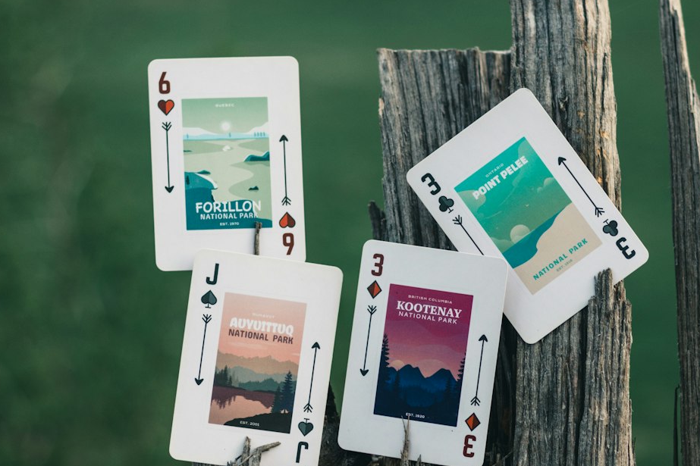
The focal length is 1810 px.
Planning a pinch grasp: is the playing card at pixel (527, 213) narrower than the 10 cm finger gap?
yep
How long does the playing card at pixel (527, 213) measure from end to end? Report lengths in cm.
8.8 cm
camera to the playing card at pixel (527, 213) distance pls
Report lengths in cm.
77.7 cm
